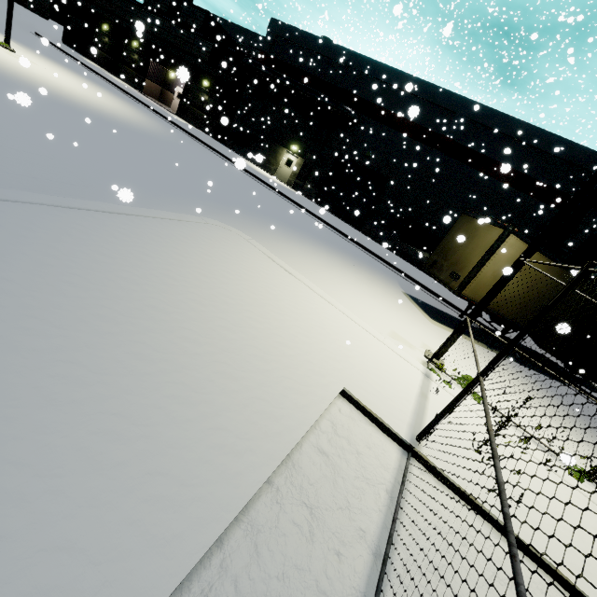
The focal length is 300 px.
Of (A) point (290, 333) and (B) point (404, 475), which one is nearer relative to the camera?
(B) point (404, 475)

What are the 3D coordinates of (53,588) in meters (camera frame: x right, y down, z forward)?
(-1.27, 1.50, 1.55)

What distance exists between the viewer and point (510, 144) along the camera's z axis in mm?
19469

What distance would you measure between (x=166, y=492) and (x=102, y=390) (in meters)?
1.03

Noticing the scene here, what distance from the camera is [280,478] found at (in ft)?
9.27

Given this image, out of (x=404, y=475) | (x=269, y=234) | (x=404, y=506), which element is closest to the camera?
(x=404, y=506)

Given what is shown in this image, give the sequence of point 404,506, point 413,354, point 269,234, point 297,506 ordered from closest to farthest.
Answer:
point 297,506
point 404,506
point 413,354
point 269,234

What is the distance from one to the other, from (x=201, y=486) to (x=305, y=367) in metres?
2.21

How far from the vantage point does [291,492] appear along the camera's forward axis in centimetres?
277

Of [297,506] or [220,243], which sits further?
[220,243]

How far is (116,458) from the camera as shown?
2.18m

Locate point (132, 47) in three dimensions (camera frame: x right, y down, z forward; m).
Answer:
(-18.51, -28.11, 33.38)

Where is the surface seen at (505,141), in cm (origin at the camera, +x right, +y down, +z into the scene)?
(1356, -1032, 1959)

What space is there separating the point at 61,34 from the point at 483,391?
9162 centimetres

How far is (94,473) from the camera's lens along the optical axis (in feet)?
6.68

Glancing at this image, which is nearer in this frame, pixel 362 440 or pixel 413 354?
pixel 362 440

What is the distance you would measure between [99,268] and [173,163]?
1036 cm

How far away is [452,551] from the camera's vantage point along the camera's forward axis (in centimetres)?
311

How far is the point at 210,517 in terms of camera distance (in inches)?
84.8

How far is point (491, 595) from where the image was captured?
2.91m

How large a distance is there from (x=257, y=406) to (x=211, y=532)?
126 cm

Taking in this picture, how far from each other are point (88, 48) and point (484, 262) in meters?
51.4

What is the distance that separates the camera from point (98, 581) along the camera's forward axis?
1.63 metres
